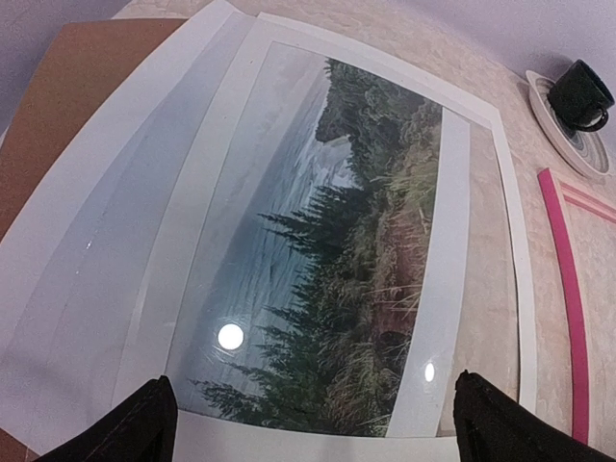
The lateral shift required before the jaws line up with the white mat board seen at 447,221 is 108 millimetres right.
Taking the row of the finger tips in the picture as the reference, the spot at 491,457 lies below it.
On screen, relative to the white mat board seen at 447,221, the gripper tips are lower.
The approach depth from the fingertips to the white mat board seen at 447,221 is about 168 millimetres.
